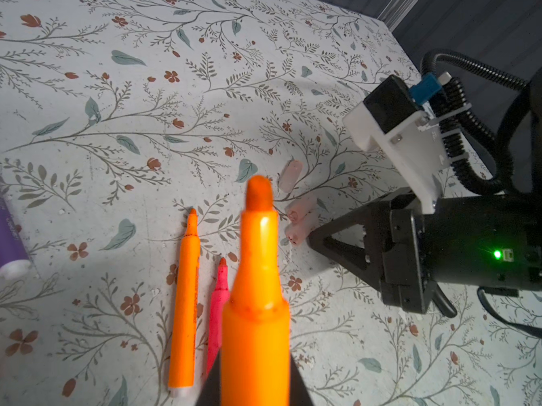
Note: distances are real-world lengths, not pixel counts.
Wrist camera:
pixel x=512, y=310 ↔ pixel x=70, y=11 distance: 24.8 inches
direct distance pixel x=12, y=279–pixel x=198, y=216: 4.9 inches
pixel x=83, y=390 to pixel x=532, y=87 straight line: 10.7 inches
pixel x=512, y=310 distance to camera: 15.6 inches
